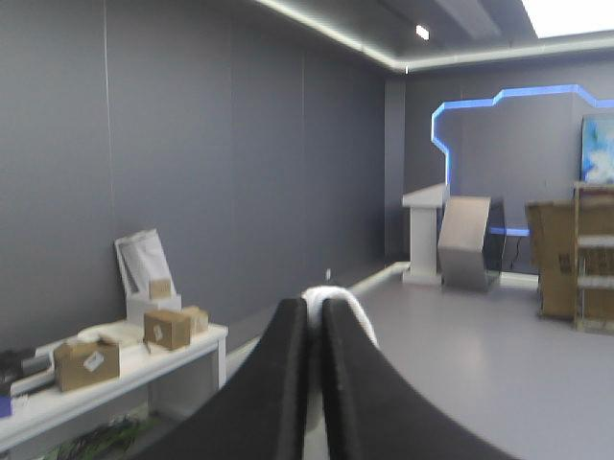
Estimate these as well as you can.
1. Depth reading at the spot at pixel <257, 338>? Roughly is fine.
3.8 m
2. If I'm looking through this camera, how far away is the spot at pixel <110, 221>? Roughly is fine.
2.7 m
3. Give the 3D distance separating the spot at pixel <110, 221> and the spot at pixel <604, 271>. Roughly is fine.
4.1 m
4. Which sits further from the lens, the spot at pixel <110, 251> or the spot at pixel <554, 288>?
The spot at pixel <554, 288>
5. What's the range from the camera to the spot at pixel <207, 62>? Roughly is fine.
3.4 m
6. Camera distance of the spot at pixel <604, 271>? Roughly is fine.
4.2 m
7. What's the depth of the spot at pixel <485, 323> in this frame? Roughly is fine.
4.3 m
